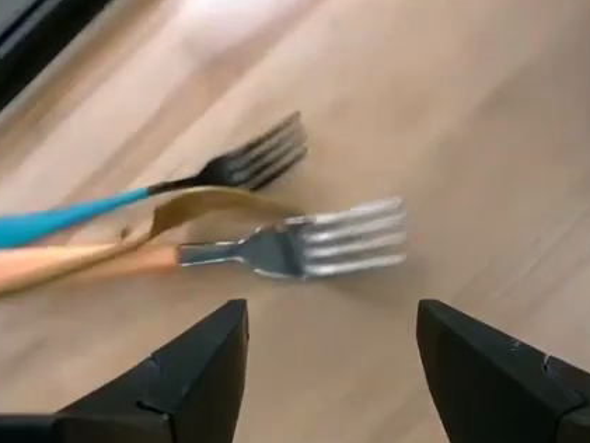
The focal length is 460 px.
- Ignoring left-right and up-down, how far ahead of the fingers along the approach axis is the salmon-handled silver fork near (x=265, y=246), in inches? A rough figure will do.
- Approx. 3 inches.
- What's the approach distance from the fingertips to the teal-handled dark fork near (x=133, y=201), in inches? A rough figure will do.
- 4 inches forward.
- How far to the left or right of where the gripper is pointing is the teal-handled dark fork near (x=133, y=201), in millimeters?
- Close to 86 millimeters left.
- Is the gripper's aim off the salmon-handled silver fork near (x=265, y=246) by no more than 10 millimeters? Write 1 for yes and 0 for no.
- 0
